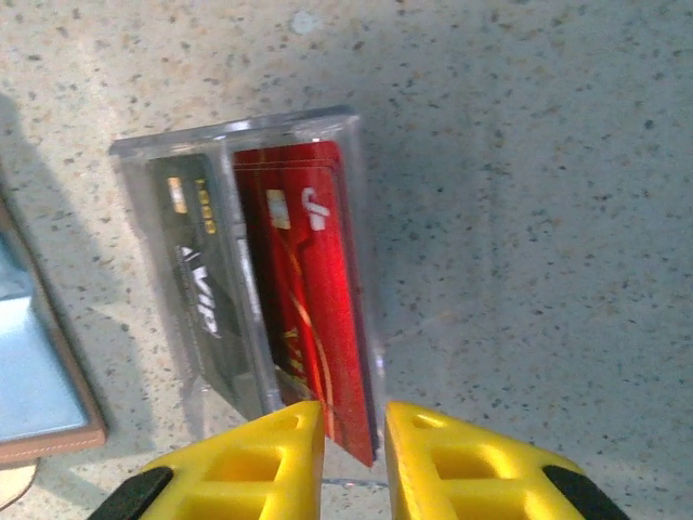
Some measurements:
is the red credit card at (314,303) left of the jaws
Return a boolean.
True
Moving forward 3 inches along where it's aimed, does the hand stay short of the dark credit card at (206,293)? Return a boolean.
False
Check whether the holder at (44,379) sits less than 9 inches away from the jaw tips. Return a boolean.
True
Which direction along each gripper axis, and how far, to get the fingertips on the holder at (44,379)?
5.0 inches to the left, then 1.9 inches down, then 2.6 inches forward
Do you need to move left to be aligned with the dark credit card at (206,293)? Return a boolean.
True
